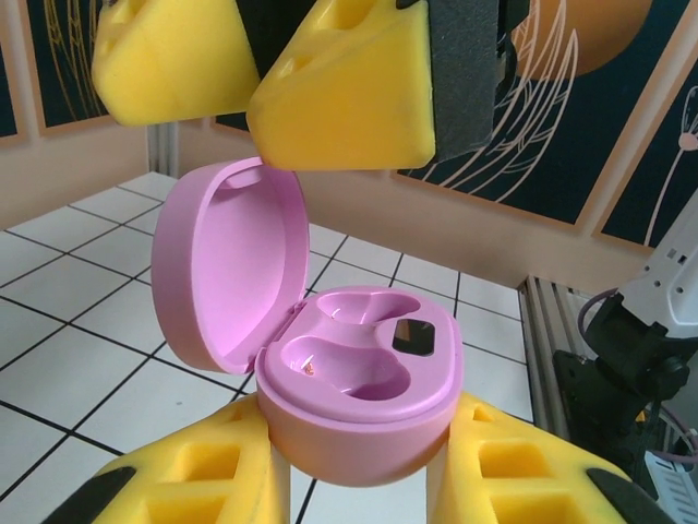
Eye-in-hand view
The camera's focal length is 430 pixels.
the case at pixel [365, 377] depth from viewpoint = 0.085 meters.
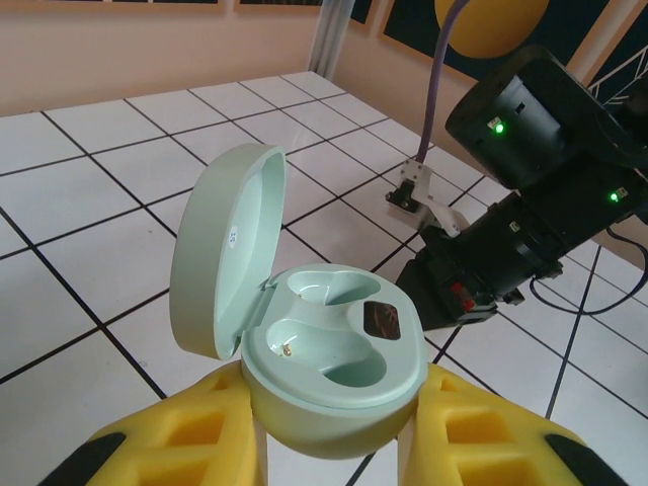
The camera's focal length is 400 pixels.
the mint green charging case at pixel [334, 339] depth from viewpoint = 0.088 meters.
